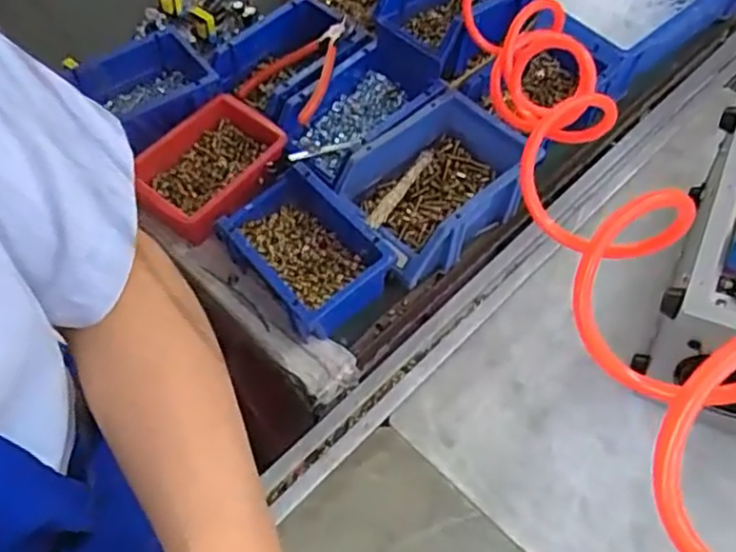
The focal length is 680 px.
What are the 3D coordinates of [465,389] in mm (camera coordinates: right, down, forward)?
(90, 105, 637)

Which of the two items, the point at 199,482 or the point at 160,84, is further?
the point at 160,84

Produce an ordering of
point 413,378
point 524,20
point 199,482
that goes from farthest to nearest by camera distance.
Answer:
point 413,378, point 524,20, point 199,482

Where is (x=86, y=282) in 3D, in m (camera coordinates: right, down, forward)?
(-0.132, 0.003, 0.315)

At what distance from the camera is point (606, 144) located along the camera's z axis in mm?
770

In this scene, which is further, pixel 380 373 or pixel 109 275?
pixel 380 373

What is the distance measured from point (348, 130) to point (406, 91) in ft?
0.248

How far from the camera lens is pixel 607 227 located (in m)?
0.333

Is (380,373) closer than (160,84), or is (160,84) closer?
(380,373)

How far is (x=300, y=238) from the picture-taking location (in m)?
0.653

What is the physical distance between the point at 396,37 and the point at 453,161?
0.144 metres

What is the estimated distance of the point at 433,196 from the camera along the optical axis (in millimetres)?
703

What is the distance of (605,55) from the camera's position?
2.401 feet

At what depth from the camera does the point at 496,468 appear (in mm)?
600

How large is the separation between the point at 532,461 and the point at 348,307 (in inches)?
8.31

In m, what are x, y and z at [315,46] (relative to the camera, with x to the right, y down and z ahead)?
(-0.057, -0.250, 0.741)

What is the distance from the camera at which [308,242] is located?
651 millimetres

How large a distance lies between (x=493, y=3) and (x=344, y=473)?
19.17 inches

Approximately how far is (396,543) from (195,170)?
16.08 inches

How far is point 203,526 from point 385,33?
1.869ft

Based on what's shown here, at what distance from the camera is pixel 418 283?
65.4 centimetres

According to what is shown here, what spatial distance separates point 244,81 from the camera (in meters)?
0.762

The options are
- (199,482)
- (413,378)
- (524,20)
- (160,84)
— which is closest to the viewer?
(199,482)
